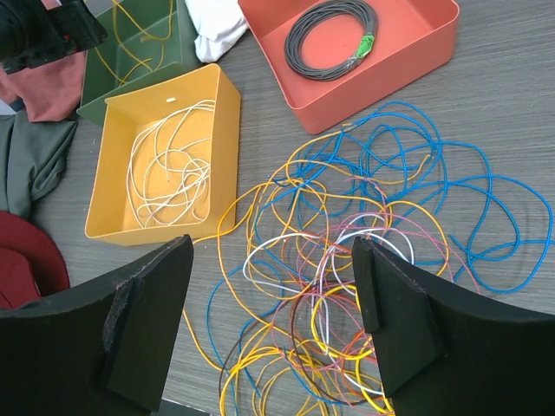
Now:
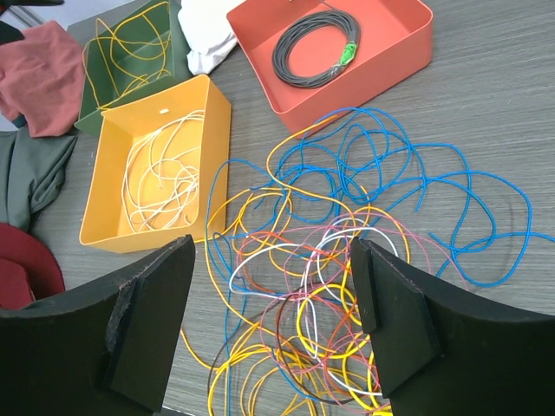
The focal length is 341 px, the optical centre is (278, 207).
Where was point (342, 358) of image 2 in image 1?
[356, 359]
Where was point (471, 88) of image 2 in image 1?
[493, 88]
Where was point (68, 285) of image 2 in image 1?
[71, 276]
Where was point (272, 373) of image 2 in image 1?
[284, 373]
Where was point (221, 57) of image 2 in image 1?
[230, 44]
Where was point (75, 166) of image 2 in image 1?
[76, 153]
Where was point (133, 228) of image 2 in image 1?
[139, 221]
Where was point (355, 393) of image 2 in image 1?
[368, 394]
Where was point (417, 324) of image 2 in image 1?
on the gripper
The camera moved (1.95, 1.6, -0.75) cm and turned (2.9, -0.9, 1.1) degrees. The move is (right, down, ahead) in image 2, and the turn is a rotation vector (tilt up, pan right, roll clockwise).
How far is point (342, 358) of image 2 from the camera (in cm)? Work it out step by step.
In image 1: (356, 359)
Lens distortion: small
Corrected for the turn = (356, 359) rotated by (-2.9, 0.9, -1.1) degrees = (367, 379)
Disparity in x = 367 - 342 = 25 px
Pixels from centre = 367 - 278 = 89 px
Depth = (focal length * move right - pixels from centre * move ahead) / disparity = (341 * 1.95 - 89 * (-0.75)) / 25 = (664.95 - (-66.75)) / 25 = 731.7 / 25 = 29.3 cm
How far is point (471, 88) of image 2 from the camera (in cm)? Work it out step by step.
In image 1: (493, 88)
Lens distortion: small
Corrected for the turn = (493, 88) rotated by (-2.9, 0.9, -1.1) degrees = (495, 102)
Disparity in x = 495 - 471 = 24 px
Pixels from centre = 495 - 278 = 217 px
Depth = (focal length * move right - pixels from centre * move ahead) / disparity = (341 * 1.95 - 217 * (-0.75)) / 24 = (664.95 - (-162.75)) / 24 = 827.7 / 24 = 34.5 cm
